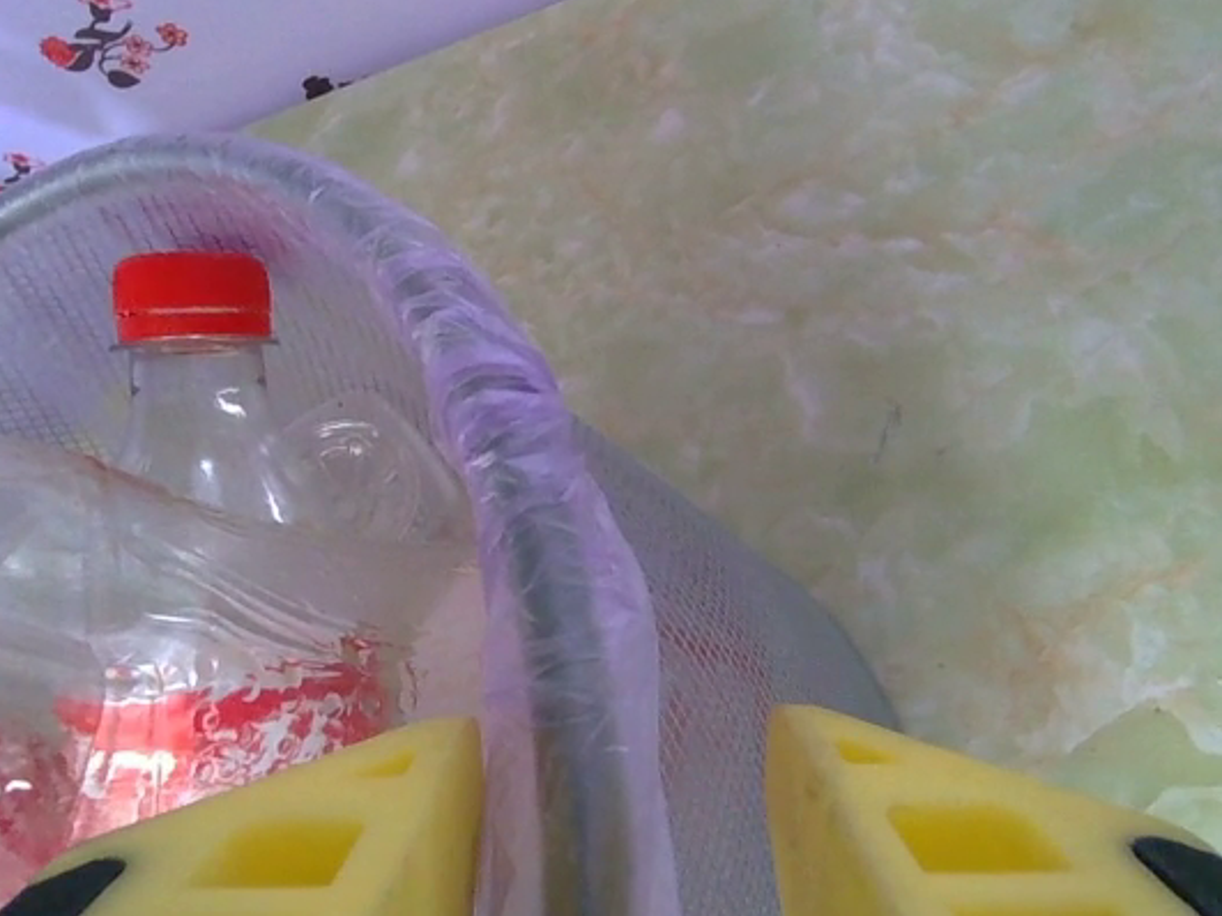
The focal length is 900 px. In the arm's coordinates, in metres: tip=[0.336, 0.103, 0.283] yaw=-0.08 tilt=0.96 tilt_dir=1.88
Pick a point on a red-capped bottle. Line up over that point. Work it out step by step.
Red-capped bottle: pixel (212, 447)
Spot straight below the gripper: (623, 753)
Gap right in the image ≈ -0.113 m
Gap up in the image ≈ 0.066 m
Image right, in the arm's axes = (cos(yaw), sin(yaw)) = (cos(-0.08), sin(-0.08)) = (0.997, -0.080)
Image up, in the arm's axes = (-sin(yaw), cos(yaw)) = (0.080, 0.997)
Move = gap right * image right + gap up * image up = -0.113 * (0.997, -0.080) + 0.066 * (0.080, 0.997) = (-0.107, 0.075) m
Goal = tip + move = (0.336, 0.103) + (-0.107, 0.075) = (0.229, 0.178) m
Distance to move = sqrt((-0.107)^2 + 0.075^2) = 0.131 m
Lined up already (within 0.02 m)? 0.131 >= 0.02, so no
